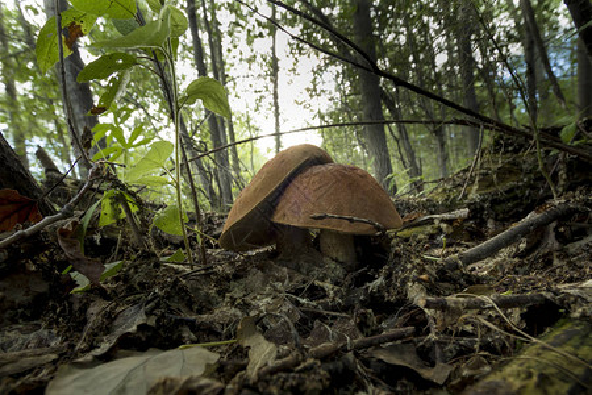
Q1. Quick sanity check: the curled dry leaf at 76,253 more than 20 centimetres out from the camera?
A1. Yes.

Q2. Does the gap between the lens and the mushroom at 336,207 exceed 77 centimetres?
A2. No.

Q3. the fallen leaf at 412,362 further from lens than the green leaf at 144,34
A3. No.

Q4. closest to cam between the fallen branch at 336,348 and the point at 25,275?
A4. The fallen branch at 336,348.

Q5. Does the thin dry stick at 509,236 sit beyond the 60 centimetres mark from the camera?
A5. No.

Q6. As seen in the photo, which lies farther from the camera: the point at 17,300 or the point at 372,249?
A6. The point at 372,249.

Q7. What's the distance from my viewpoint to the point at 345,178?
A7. 36.0 centimetres.

